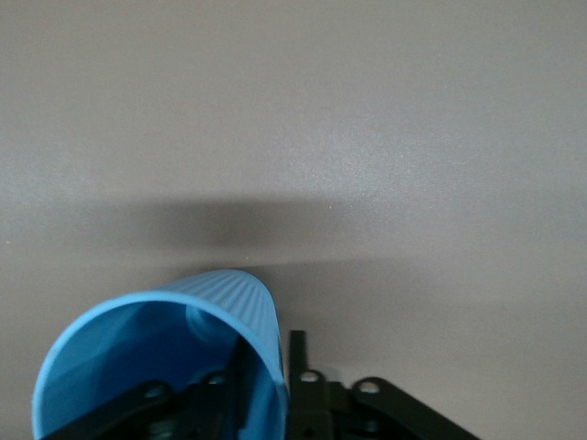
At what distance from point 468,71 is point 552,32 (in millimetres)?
49

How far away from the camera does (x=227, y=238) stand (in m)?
0.21

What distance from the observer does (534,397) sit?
0.21m

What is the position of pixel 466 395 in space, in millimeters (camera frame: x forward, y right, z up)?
(213, 103, -105)

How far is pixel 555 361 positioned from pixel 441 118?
0.523 ft

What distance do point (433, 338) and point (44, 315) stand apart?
9.30 inches

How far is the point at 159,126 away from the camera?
204 mm

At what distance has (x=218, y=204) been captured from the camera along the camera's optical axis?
8.17 inches

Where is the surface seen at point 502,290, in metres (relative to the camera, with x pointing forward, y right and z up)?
(0.207, 0.121, -0.040)

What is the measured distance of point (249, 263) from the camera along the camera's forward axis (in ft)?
0.69

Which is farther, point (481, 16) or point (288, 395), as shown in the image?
point (481, 16)

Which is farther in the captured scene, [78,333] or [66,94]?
[66,94]

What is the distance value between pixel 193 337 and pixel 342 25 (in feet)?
0.66

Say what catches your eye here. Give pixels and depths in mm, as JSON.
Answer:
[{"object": "cup", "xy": [164, 357], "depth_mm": 188}]

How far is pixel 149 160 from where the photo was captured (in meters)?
0.21

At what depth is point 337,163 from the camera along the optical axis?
0.20 m

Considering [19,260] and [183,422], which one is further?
[19,260]

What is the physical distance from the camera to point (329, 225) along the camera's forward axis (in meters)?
0.21
